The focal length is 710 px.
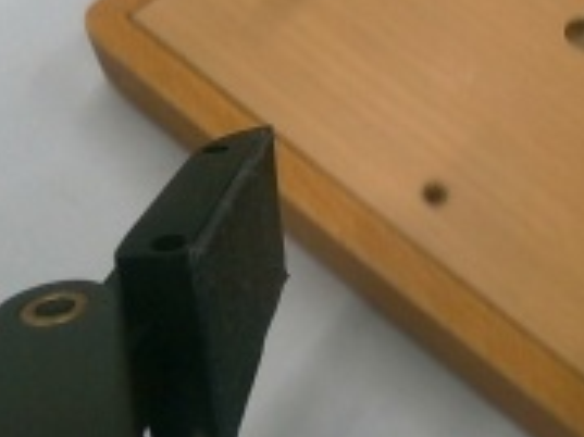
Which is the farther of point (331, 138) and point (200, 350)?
point (331, 138)

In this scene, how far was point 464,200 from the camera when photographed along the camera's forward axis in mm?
138

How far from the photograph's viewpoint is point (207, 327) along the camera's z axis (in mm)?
76

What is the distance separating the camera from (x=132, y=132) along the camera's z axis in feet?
0.571

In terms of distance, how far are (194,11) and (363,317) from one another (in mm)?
77

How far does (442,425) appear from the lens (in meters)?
0.141

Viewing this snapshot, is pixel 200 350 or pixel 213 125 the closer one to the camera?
pixel 200 350

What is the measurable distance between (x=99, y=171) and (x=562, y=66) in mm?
107

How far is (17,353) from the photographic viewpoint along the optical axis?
0.069 meters

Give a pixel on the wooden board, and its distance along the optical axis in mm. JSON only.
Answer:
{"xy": [536, 138], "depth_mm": 144}

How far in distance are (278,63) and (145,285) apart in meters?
0.089

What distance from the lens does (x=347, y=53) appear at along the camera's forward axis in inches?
6.09

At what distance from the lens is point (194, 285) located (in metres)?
0.074

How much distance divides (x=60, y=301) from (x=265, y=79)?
86 mm

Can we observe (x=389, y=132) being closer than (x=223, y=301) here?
No

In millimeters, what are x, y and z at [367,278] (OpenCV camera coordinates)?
(15, 12, 140)

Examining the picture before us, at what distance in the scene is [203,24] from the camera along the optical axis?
0.523ft

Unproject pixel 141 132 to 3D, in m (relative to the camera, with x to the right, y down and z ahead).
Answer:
(-0.034, -0.020, 0.174)
